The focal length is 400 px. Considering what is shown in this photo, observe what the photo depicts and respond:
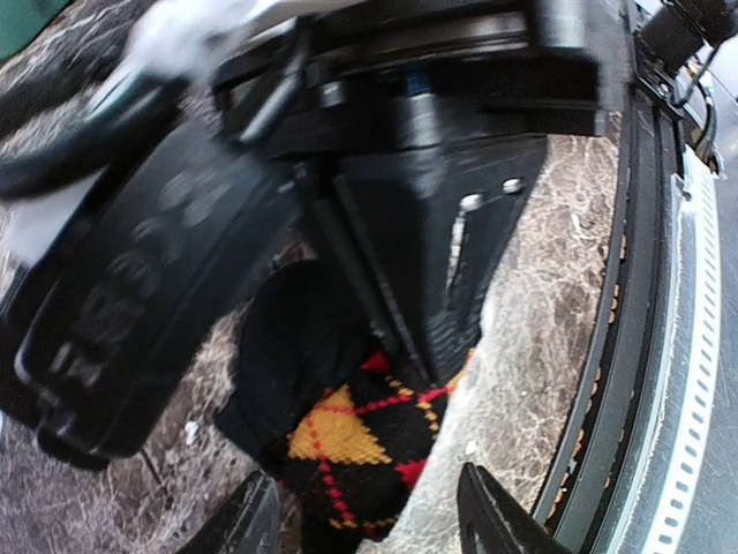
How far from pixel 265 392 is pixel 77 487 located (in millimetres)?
84

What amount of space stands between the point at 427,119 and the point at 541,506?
0.164m

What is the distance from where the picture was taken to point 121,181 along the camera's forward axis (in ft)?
0.117

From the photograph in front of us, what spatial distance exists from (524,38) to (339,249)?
0.064 metres

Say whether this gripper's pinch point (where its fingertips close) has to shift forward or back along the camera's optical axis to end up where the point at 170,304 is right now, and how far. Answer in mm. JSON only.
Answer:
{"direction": "back", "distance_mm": 48}

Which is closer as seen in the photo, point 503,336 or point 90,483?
point 90,483

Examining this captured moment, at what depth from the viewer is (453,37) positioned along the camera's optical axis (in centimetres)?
5.1

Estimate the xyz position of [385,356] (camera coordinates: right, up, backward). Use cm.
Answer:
(0.8, -2.4, -12.1)

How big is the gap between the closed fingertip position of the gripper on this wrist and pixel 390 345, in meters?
0.041

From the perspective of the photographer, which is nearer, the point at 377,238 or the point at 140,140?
the point at 140,140

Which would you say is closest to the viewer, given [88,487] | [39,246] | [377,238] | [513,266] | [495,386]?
[39,246]

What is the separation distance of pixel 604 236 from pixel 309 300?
17.3 cm

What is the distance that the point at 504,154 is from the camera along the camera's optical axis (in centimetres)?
8.1

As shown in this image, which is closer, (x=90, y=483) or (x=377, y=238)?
(x=377, y=238)

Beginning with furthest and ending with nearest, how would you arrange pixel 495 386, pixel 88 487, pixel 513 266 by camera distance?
pixel 513 266, pixel 495 386, pixel 88 487

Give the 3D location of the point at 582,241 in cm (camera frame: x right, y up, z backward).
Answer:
(12.1, 2.0, -19.1)

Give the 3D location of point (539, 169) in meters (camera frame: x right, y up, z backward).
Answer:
(0.051, 0.031, -0.102)

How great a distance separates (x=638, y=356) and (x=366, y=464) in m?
0.168

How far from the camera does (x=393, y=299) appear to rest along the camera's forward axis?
0.091 meters

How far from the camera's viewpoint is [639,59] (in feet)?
0.920

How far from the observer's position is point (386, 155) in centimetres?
6.2

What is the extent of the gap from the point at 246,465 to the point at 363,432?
0.161ft

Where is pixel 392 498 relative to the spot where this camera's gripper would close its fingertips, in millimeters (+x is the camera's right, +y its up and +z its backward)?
(7, -9, -7)

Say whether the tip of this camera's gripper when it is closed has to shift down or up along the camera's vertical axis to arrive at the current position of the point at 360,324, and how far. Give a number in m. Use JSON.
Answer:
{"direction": "up", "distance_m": 0.037}

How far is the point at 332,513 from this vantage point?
0.096 m

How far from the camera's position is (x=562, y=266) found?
0.181 meters

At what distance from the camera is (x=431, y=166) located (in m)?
0.061
